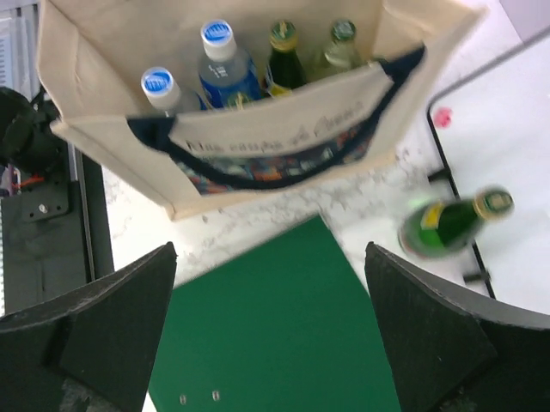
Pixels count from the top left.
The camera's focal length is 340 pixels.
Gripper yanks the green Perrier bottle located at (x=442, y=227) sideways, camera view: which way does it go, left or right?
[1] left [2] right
1
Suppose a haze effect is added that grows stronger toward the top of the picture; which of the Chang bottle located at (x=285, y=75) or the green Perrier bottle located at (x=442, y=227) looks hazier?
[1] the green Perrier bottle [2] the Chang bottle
2
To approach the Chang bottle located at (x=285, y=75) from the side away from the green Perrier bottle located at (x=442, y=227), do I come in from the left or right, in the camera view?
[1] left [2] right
1
